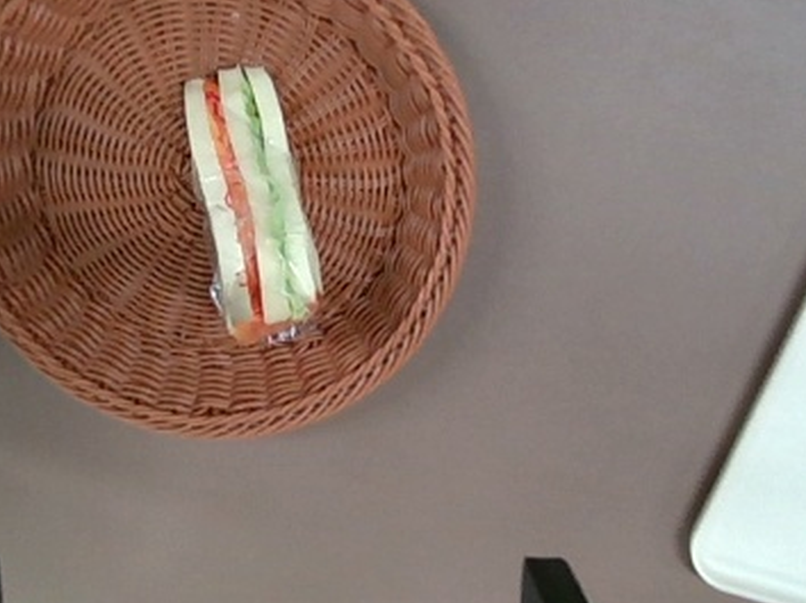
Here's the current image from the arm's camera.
If I'm looking through this camera, how far away is the basket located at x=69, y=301? A rough figure will do.
~53 cm

If I'm looking through this camera, how far away is the sandwich? A rough figure will do.
~44 cm

alignment move for the sandwich? A rough figure will do.
left: 3 cm, then up: 5 cm

The basket - right of the hand or not?
nope

